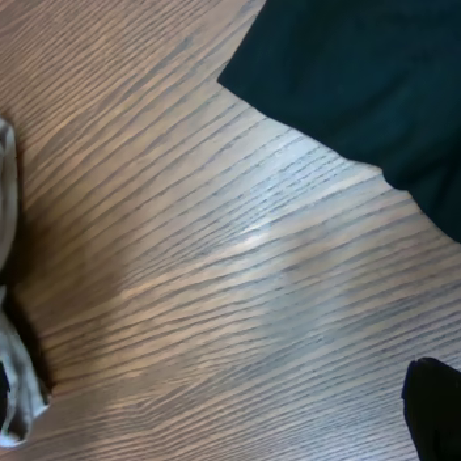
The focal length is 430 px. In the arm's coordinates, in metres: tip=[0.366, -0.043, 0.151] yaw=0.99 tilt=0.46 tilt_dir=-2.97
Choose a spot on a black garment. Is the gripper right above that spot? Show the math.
Black garment: at (457, 85)
Where the gripper would land: (294, 257)
Gap right in the image ≈ 0.076 m
Gap up in the image ≈ 0.089 m
Image right, in the arm's axes = (cos(yaw), sin(yaw)) = (cos(0.99), sin(0.99)) = (0.549, 0.836)
Image up, in the arm's axes = (-sin(yaw), cos(yaw)) = (-0.836, 0.549)
Move = gap right · image right + gap up · image up = 0.076 · (0.549, 0.836) + 0.089 · (-0.836, 0.549) = (-0.033, 0.112) m
New position = tip + move = (0.366, -0.043) + (-0.033, 0.112) = (0.333, 0.069) m
Distance to move = √((-0.033)² + 0.112²) = 0.117 m
Lined up (within 0.02 m)? 0.117 ≥ 0.02, so no
